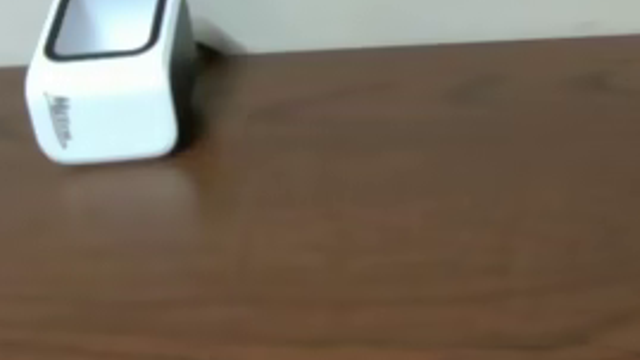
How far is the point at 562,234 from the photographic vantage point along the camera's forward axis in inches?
15.14

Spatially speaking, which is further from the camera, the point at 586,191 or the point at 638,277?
the point at 586,191

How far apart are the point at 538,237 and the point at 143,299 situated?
198 mm

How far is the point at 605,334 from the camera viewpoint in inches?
12.69

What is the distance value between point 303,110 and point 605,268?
253mm

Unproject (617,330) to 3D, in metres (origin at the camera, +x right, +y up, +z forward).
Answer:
(0.130, -0.066, 0.324)

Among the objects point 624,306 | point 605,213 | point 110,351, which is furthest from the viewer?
point 605,213

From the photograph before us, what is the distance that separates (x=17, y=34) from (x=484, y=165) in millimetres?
417

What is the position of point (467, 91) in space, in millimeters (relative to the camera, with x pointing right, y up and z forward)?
(105, 62, 536)

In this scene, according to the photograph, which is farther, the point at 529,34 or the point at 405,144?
the point at 529,34

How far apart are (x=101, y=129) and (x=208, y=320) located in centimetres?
18.1

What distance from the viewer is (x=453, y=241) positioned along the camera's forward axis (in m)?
0.395

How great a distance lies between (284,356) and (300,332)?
0.016 metres

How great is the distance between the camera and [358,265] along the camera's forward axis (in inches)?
15.33

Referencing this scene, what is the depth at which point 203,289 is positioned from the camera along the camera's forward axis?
391mm

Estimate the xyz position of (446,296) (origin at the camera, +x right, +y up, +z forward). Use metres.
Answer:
(0.060, -0.055, 0.360)

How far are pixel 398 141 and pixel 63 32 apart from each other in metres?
0.227

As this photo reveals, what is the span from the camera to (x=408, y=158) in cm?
47.1

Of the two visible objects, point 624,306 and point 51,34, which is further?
point 51,34

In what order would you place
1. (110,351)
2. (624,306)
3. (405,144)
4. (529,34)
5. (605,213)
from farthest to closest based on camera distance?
(529,34) → (405,144) → (605,213) → (110,351) → (624,306)

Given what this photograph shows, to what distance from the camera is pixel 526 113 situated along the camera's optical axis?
0.498 meters

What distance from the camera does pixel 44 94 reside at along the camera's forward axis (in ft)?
1.621

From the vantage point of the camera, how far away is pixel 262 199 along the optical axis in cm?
45.4
